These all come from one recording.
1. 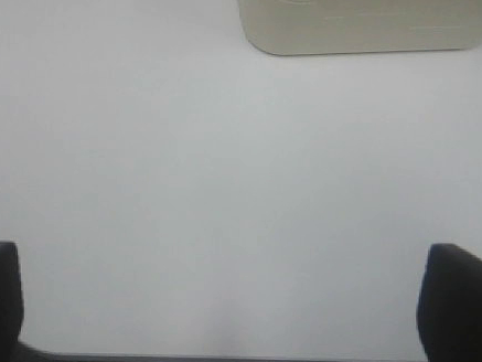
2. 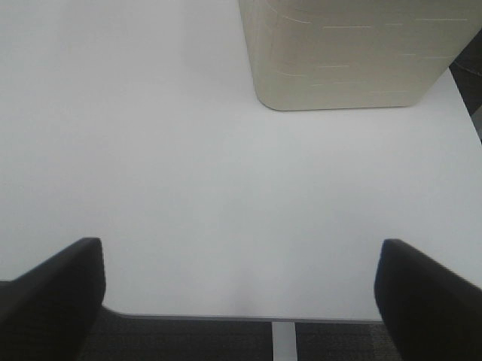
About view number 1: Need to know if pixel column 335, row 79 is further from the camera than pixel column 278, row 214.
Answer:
Yes
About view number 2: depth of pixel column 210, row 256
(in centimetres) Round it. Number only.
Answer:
35
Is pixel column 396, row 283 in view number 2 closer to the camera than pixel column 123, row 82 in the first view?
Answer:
Yes
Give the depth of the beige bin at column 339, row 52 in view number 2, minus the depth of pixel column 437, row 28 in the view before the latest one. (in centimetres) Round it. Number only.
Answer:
-7
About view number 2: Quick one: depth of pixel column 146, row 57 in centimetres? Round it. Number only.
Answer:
49
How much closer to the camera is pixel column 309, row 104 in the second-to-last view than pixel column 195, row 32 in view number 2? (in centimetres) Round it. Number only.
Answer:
9
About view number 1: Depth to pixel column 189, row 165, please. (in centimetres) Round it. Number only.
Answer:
39
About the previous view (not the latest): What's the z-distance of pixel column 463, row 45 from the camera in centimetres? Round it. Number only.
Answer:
47
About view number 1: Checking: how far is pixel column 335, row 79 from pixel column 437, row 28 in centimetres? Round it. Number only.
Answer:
9
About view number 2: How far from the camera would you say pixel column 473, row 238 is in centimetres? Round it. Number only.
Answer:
39
